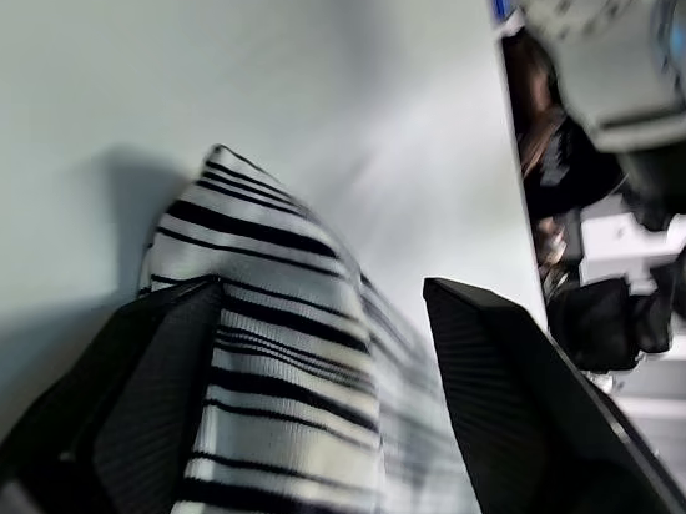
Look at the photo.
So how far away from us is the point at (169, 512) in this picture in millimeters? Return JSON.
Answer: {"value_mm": 69}
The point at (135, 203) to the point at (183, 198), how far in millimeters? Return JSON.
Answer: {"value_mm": 12}
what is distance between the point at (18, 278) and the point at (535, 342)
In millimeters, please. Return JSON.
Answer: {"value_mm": 97}
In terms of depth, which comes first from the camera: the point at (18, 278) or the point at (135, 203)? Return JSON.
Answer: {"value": "point at (18, 278)"}
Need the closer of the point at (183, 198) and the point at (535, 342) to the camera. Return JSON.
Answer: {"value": "point at (535, 342)"}
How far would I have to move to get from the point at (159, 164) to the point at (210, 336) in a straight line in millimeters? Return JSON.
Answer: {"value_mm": 48}
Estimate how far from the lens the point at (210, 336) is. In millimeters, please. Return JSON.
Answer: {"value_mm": 87}
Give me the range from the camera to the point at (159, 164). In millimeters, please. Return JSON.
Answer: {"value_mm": 99}
